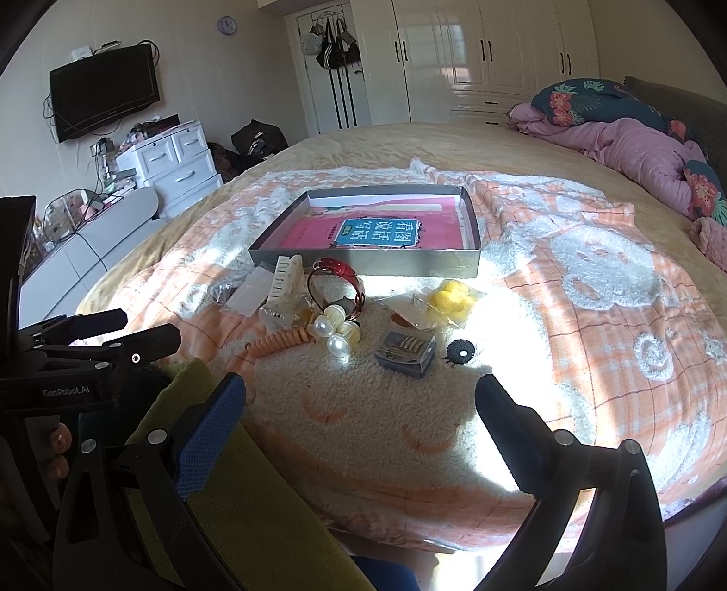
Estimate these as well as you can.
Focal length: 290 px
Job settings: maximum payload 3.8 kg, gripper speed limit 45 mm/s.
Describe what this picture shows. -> A gripper is held over a bed where hair accessories and other small items lie on a patterned blanket in front of a shallow grey box, with a bedroom in the background.
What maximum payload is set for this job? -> The maximum payload is set to 3.8 kg.
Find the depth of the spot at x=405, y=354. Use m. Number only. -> 0.224
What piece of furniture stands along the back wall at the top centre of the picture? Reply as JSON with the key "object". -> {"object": "white wardrobe"}
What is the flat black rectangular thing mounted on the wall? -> A television
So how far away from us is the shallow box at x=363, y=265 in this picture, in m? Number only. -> 0.341
